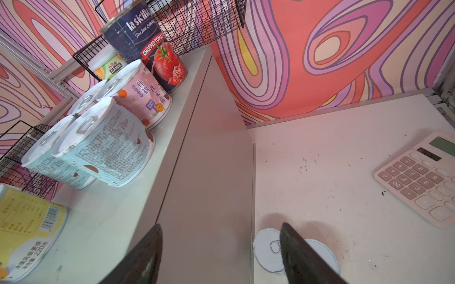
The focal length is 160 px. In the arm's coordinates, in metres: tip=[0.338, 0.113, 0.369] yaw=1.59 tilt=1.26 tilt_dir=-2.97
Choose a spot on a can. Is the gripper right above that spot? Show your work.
Can: at (133, 33)
Where the gripper would land: (291, 281)
Gap right in the picture ~ -0.076 m
Gap up in the picture ~ 0.209 m
Picture right, in the arm's axes = (cos(yaw), sin(yaw)) = (cos(1.59), sin(1.59)) = (-0.019, 1.000)
Picture up, in the arm's axes = (-sin(yaw), cos(yaw)) = (-1.000, -0.019)
Move = gap right * picture right + gap up * picture up = -0.076 * (-0.019, 1.000) + 0.209 * (-1.000, -0.019) = (-0.208, -0.080) m
Target = tip + move = (0.338, 0.113) + (-0.208, -0.080) = (0.130, 0.033) m
Distance to move = sqrt((-0.208)**2 + (-0.080)**2) = 0.223 m
Lined up (within 0.02 m)? 0.223 >= 0.02, so no
